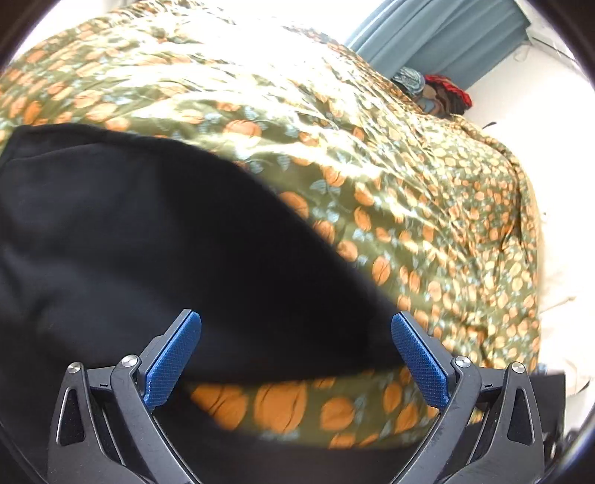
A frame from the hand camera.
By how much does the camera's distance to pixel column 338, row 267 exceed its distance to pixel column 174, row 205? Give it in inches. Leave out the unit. 2.1
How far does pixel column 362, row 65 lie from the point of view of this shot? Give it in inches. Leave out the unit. 36.7
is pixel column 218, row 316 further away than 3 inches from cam yes
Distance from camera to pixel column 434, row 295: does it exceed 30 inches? no
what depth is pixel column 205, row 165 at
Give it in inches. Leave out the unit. 7.9
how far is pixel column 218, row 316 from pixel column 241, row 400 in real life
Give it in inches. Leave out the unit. 2.7
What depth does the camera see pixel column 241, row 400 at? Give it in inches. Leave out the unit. 5.6
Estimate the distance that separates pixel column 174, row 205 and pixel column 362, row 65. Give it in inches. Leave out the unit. 51.7
